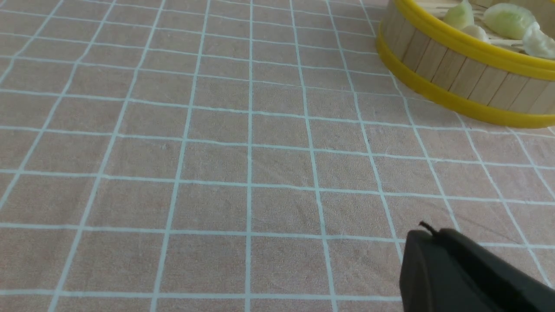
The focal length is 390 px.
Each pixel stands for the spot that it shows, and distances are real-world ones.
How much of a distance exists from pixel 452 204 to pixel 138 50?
29.5cm

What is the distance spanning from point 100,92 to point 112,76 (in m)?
0.022

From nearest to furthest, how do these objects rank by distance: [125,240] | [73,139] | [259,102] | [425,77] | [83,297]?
1. [83,297]
2. [125,240]
3. [73,139]
4. [259,102]
5. [425,77]

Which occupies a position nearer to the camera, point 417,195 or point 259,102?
point 417,195

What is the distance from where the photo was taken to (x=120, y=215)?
0.775 ft

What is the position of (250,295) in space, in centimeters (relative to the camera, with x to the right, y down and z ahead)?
(-1.6, 7.4, 21.5)

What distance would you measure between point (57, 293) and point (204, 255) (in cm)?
7.6

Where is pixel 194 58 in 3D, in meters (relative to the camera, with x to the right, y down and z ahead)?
(-0.080, -0.094, 0.363)

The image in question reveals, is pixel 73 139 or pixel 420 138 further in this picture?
pixel 420 138

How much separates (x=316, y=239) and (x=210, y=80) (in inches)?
6.85

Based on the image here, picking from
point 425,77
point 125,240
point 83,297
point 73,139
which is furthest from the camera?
point 425,77

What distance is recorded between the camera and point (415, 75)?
14.86 inches

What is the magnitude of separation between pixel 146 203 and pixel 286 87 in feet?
0.545

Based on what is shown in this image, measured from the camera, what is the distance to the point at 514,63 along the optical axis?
32.6cm

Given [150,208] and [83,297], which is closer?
[83,297]

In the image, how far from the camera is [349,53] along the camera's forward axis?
1.367ft

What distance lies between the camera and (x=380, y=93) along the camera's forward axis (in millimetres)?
369

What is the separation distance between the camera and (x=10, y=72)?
31.0 cm

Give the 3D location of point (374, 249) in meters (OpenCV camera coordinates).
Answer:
(0.060, 0.056, 0.248)

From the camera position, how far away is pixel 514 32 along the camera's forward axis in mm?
437

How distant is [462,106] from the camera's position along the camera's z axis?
36.3 cm

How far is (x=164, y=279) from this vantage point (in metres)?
0.213

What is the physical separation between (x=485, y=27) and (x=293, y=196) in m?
0.348
